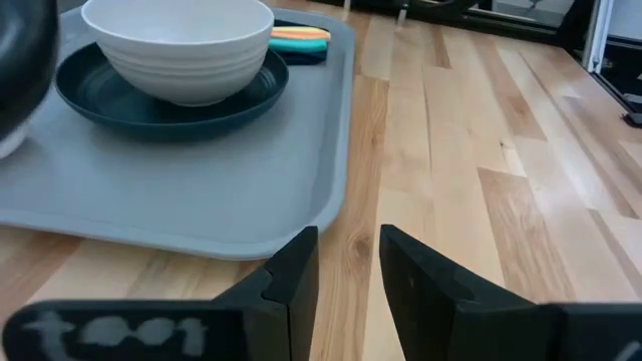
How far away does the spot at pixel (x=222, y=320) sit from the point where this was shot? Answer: 3.5cm
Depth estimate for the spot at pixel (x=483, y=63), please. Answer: 49.7cm
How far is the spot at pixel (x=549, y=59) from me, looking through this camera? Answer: 55.0cm
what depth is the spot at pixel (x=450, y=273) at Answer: 7.0cm
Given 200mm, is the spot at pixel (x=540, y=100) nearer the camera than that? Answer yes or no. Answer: No
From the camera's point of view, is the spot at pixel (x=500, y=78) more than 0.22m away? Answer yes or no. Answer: Yes
